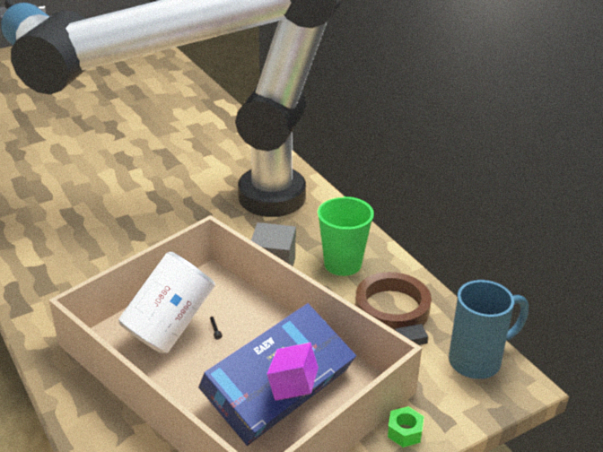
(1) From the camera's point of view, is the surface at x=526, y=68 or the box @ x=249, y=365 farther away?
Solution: The surface at x=526, y=68 is deeper.
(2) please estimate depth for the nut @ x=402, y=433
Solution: The nut @ x=402, y=433 sits about 95.3 centimeters away.
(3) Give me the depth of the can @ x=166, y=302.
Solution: It's roughly 103.2 centimeters from the lens.
